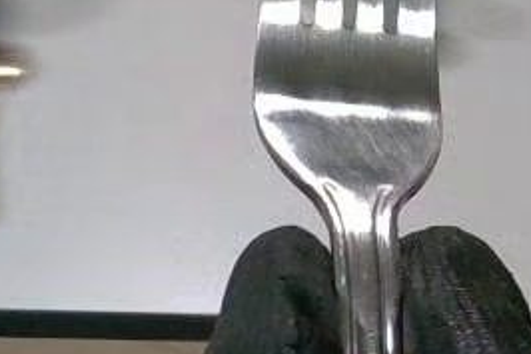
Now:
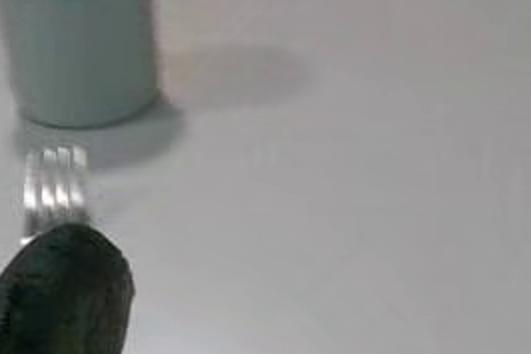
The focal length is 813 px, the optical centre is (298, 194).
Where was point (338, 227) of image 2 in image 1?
out of view
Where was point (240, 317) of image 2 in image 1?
out of view
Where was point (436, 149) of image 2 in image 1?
out of view
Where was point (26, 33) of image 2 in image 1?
out of view
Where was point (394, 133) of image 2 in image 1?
out of view
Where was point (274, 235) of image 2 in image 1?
out of view
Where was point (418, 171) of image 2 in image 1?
out of view
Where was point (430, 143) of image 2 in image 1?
out of view
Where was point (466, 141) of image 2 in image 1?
out of view
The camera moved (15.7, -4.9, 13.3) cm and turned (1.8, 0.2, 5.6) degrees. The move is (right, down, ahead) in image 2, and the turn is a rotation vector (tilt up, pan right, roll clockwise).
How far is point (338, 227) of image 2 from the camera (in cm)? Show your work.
In image 1: out of view, so can't triangulate
Depth ≈ 32.8 cm
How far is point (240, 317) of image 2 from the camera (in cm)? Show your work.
In image 1: out of view, so can't triangulate
Depth ≈ 28.2 cm
